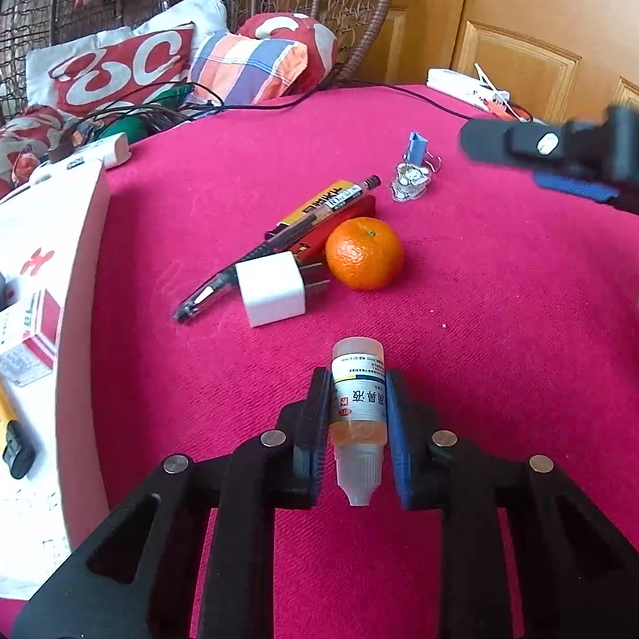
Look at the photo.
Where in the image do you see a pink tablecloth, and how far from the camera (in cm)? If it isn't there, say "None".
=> (x=516, y=327), 17 cm
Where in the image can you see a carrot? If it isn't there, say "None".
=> None
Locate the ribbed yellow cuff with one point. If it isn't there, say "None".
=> None
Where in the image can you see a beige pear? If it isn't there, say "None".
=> None
